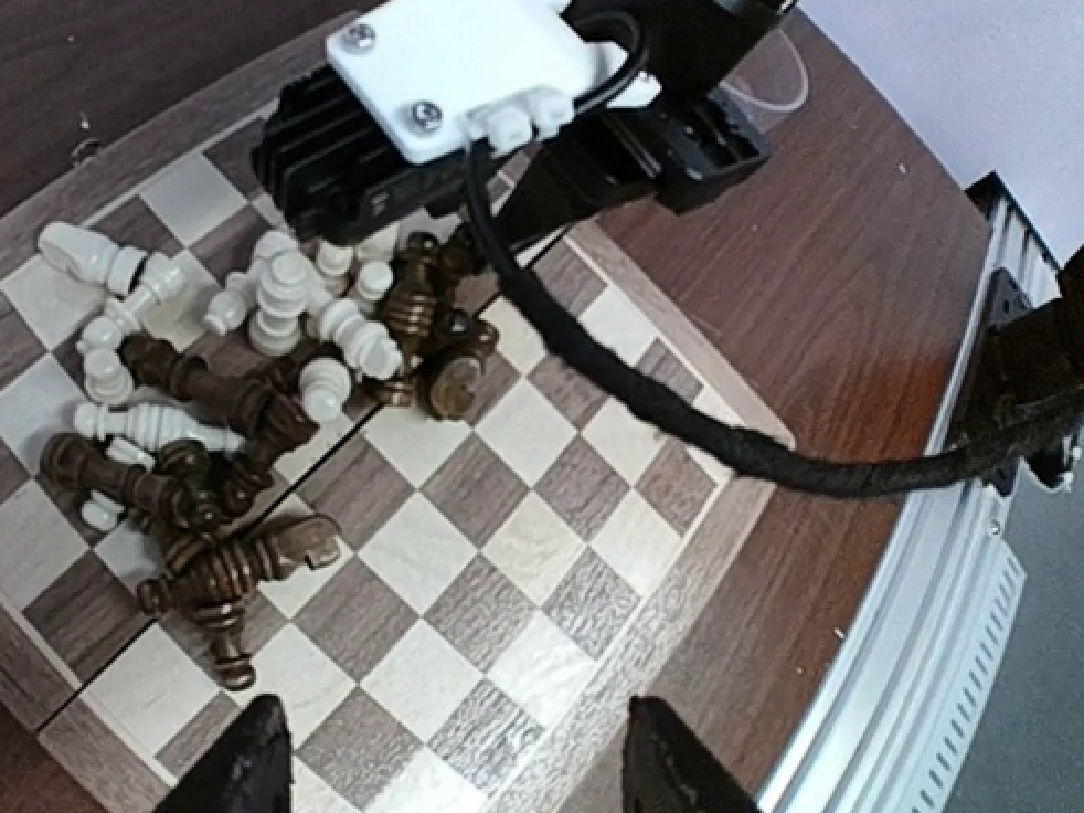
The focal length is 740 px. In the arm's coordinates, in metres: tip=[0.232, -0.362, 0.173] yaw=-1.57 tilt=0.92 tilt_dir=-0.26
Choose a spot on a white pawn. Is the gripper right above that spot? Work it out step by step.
White pawn: at (87, 255)
Going straight down, the gripper lands at: (317, 701)
Error right in the image ≈ -0.091 m
Error up in the image ≈ 0.132 m
Image right, in the arm's axes = (cos(yaw), sin(yaw)) = (cos(-1.57), sin(-1.57)) = (0.001, -1.000)
Image up, in the arm's axes = (-sin(yaw), cos(yaw)) = (1.000, 0.001)
Move = error right × image right + error up × image up = -0.091 × (0.001, -1.000) + 0.132 × (1.000, 0.001) = (0.132, 0.091) m
Target = tip + move = (0.232, -0.362) + (0.132, 0.091) = (0.364, -0.271) m
Distance to move = √(0.132² + 0.091²) = 0.160 m
Lined up (within 0.02 m)? 0.160 ≥ 0.02, so no
